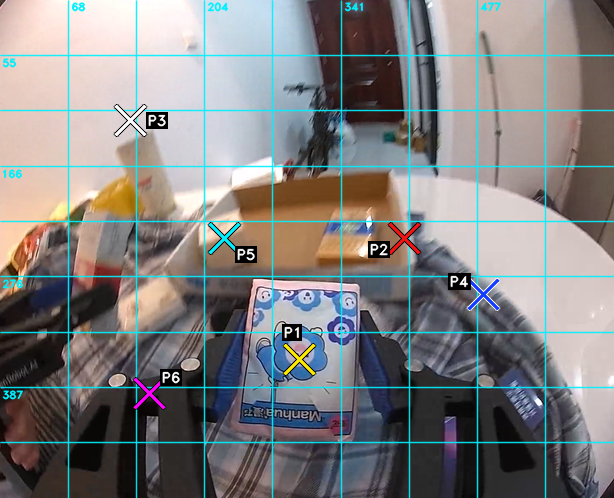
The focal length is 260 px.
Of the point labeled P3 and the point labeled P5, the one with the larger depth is the point labeled P3.
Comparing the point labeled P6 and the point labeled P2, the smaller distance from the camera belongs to the point labeled P6.
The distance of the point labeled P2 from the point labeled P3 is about 103.9 centimetres.
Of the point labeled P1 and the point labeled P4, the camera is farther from the point labeled P4.
